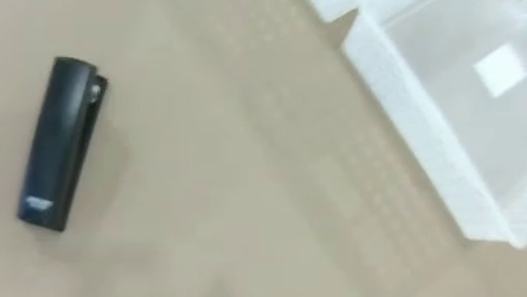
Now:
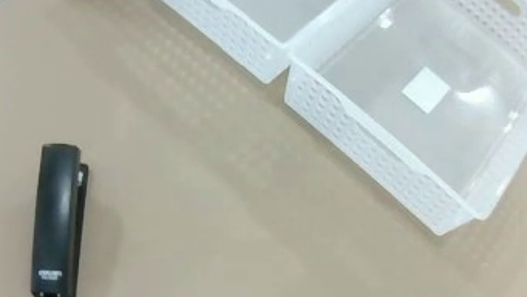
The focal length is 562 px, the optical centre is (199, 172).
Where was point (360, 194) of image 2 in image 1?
[399, 172]
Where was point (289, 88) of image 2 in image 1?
[350, 39]
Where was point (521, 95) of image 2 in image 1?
out of view
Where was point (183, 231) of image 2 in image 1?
[196, 173]
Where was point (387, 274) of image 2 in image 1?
[402, 268]
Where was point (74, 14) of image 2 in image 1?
out of view
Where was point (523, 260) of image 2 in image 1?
out of view
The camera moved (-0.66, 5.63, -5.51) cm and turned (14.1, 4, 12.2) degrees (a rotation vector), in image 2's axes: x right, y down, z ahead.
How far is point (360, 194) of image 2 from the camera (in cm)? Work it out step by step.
Match in image 1: (399, 172)
Lens distortion: too large to triangulate
Estimated depth ≈ 48.7 cm
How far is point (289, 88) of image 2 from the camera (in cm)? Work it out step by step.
Match in image 1: (350, 39)
Lens distortion: too large to triangulate
Estimated depth ≈ 49.4 cm
